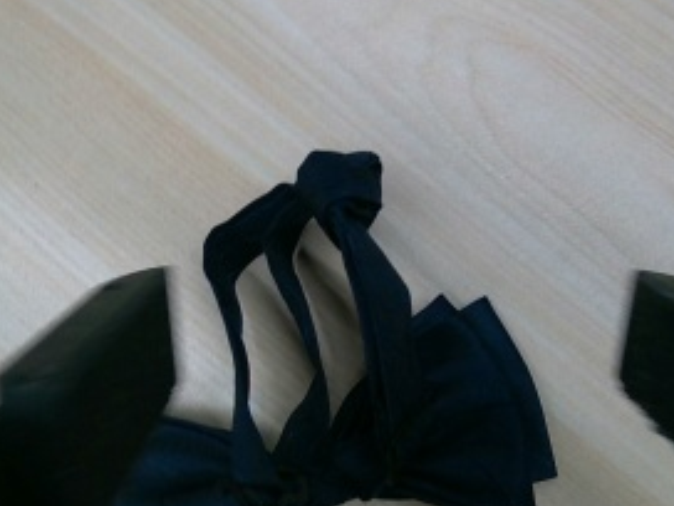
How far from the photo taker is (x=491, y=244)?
0.146 metres

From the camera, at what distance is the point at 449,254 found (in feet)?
0.479

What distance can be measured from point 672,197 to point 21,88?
188 millimetres

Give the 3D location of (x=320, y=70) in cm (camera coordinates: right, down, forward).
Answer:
(-0.4, -5.2, 15.5)

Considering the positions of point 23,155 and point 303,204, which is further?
point 23,155

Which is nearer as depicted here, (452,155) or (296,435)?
(296,435)

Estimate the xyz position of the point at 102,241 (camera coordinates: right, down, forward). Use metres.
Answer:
(-0.065, -0.003, 0.152)

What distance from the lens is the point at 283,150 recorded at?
15.3cm

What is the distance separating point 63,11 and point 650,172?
17.6cm

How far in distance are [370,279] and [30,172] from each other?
108mm

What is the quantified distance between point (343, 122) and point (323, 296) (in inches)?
1.94

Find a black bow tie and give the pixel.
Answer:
(385, 422)

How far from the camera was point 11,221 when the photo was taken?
155 mm

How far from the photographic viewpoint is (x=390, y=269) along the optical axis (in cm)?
12.2

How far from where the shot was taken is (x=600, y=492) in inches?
5.33

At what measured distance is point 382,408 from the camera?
11.4 cm

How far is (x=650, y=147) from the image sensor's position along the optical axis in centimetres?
14.7

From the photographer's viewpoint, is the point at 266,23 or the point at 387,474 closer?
the point at 387,474
